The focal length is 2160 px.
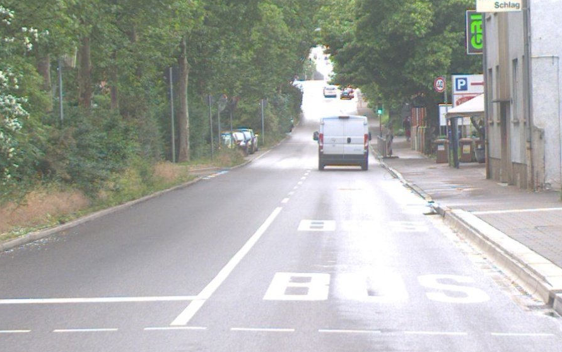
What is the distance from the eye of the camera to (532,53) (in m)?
55.8

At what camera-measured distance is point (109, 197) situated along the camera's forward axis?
140 feet

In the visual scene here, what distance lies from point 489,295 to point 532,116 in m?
35.1

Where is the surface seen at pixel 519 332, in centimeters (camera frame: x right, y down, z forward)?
(194, 127, 1754)

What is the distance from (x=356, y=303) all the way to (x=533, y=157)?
1453 inches

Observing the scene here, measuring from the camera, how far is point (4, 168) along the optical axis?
33.2 m

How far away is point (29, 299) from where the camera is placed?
20782 millimetres

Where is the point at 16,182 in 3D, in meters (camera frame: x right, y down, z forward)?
(-4.06, 0.10, 33.48)

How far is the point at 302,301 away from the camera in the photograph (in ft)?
67.3

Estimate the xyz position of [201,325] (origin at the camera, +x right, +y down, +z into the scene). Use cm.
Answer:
(-64, 119, 1740)

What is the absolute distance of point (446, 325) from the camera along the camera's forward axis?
18.0m

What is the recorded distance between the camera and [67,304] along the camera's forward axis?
1983 cm

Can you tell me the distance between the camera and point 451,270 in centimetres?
2517

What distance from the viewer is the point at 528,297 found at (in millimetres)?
21210

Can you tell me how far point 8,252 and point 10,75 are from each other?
211 inches
